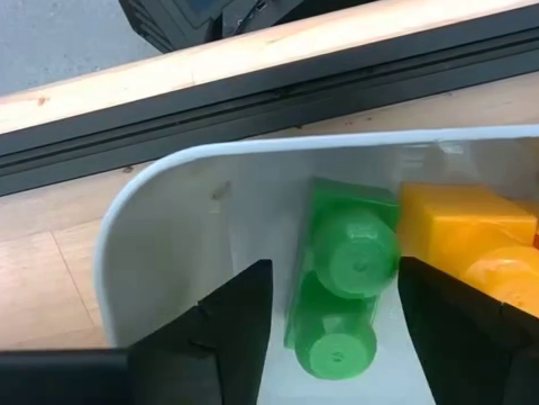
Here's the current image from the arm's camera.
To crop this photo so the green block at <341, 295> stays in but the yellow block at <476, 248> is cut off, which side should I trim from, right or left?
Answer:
right
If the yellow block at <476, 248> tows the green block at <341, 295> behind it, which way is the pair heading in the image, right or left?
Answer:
right
